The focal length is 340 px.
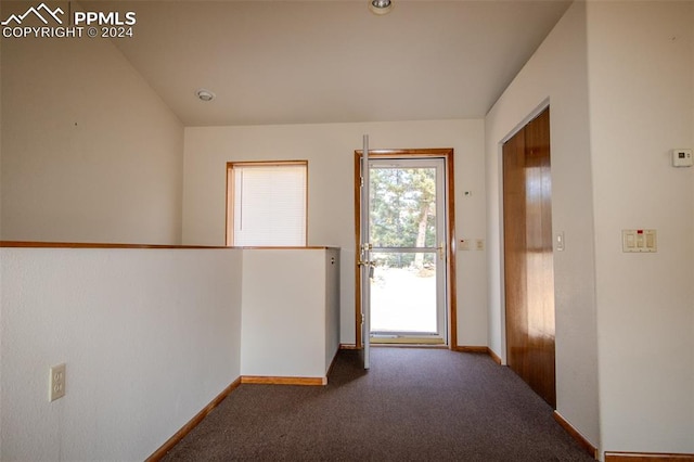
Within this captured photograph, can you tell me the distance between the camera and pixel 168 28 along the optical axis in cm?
235

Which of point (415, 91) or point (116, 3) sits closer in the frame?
point (116, 3)

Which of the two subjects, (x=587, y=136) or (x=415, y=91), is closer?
(x=587, y=136)

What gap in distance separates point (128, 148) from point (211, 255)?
142 centimetres

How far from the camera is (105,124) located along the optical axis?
2525mm

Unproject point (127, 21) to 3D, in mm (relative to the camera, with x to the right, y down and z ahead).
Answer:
(-1526, -1458, 2332)

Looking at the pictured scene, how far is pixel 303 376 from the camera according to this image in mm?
2486

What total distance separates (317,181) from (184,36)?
165 centimetres

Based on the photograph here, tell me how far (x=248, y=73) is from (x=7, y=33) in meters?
1.42

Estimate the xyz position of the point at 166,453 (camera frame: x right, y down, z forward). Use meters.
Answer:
(-0.89, 1.09, 1.65)

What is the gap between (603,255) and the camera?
164 cm

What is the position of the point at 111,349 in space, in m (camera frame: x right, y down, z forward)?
(-0.95, 0.48, 1.35)

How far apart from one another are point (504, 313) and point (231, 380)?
7.53ft

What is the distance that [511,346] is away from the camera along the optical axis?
282cm

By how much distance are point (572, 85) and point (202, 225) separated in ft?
11.0

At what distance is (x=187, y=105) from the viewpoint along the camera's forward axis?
3234 mm

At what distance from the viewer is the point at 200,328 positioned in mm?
1980

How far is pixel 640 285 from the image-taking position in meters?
1.62

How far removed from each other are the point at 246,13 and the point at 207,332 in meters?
2.06

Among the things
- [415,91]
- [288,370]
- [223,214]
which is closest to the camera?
[288,370]

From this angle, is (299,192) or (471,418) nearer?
(471,418)

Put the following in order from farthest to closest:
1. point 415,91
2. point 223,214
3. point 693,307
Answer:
point 223,214 > point 415,91 > point 693,307

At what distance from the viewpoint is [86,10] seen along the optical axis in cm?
225
